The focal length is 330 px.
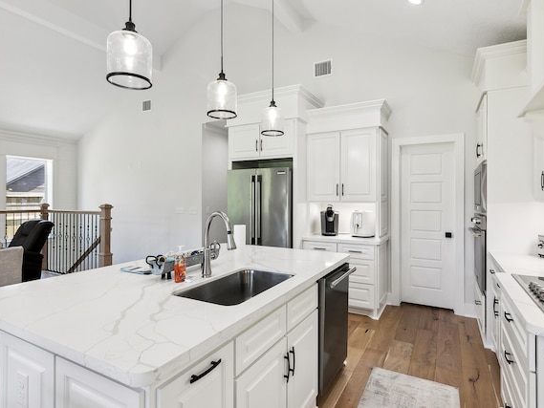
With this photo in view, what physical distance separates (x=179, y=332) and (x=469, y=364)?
270 cm

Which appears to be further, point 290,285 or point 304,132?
point 304,132

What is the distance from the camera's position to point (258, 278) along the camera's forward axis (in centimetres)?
209

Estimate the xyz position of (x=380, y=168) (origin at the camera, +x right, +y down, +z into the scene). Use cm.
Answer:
(131, -42, 389)

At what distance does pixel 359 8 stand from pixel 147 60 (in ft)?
9.06

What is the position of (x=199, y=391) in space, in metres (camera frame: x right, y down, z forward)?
(-0.24, 0.62, 1.07)

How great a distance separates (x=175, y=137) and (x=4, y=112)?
3021 millimetres

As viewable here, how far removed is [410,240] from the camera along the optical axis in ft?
13.8

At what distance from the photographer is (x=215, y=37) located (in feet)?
17.9

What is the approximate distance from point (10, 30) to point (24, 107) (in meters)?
1.61

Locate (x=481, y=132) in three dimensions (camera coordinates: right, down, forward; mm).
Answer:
(2029, -695, 3145)

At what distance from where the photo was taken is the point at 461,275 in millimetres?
3876

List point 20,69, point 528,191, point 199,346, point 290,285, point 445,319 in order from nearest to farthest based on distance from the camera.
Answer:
point 199,346 → point 290,285 → point 528,191 → point 445,319 → point 20,69

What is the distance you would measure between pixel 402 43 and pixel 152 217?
4.95 m

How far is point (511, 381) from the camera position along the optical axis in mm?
1773

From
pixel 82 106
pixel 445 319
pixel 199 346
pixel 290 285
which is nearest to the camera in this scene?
pixel 199 346

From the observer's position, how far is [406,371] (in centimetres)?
261

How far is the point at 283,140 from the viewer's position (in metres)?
4.06

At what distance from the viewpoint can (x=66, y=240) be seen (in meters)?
6.37

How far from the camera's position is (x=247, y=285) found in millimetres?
2116

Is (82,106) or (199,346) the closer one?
(199,346)

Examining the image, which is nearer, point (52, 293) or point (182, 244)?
point (52, 293)

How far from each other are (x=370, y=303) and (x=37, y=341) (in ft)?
11.1
